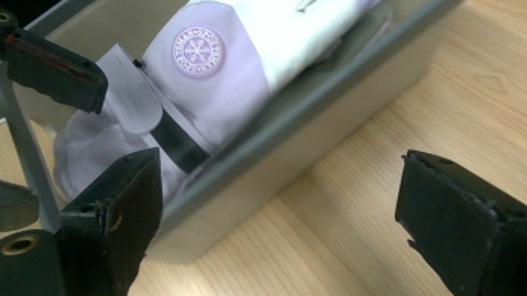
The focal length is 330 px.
<question>Do you think the round snowflake badge near (x=196, y=50) is narrow enough for the gripper fingers if they open to 0.01 m? Answer in JSON.</question>
<answer>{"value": false}</answer>
<question>Hey, the place where the round snowflake badge near (x=196, y=50) is: how would the white-and-lilac glove near (x=234, y=44) have to move to get there, in the camera's left/right, up/down and forward/back? I need it in metres. Use signs: + is right and down and forward. Answer in JSON.</question>
<answer>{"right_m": -0.022, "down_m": 0.004, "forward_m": -0.001}</answer>
